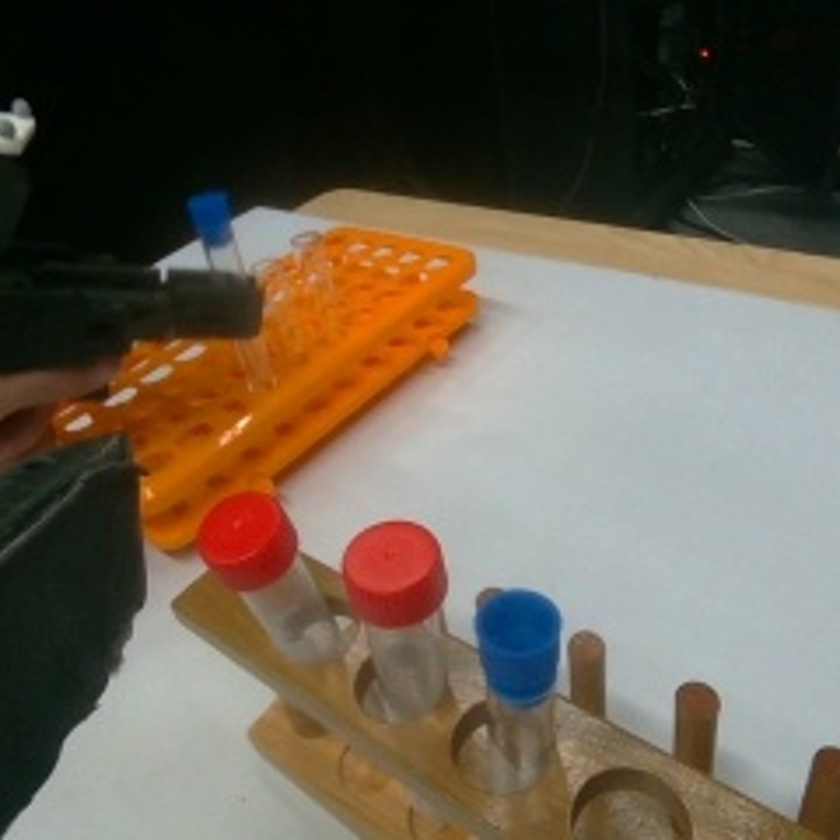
For the orange rack seen at [218, 432] to get to the wooden stand seen at [631, 796], it must be dragged across the image to the right.
Horizontal move in the image needed to bring the blue cap seen at [519, 621] to the orange rack seen at [218, 432]: left.
The answer for where the orange rack seen at [218, 432] is vertically in the image relative to the wooden stand seen at [631, 796] is up.
